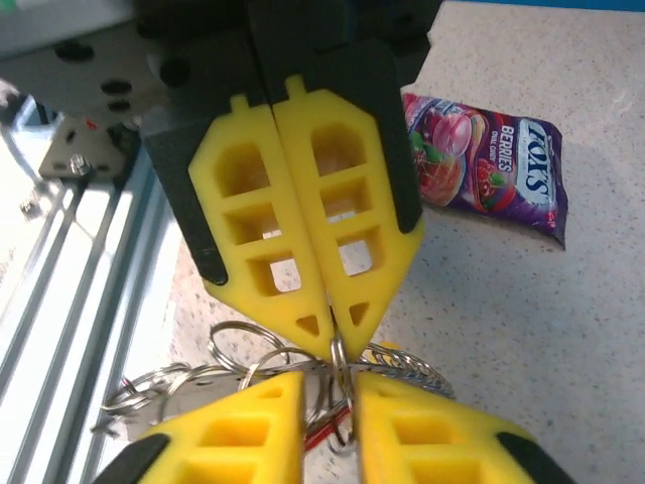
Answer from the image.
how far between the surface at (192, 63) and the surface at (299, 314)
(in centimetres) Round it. around 6 cm
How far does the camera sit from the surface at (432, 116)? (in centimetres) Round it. around 35 cm
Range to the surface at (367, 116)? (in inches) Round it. around 3 in
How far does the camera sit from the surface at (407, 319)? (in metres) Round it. around 0.28 m
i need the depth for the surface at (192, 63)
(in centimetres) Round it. around 8 cm
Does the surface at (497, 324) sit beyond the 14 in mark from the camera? no
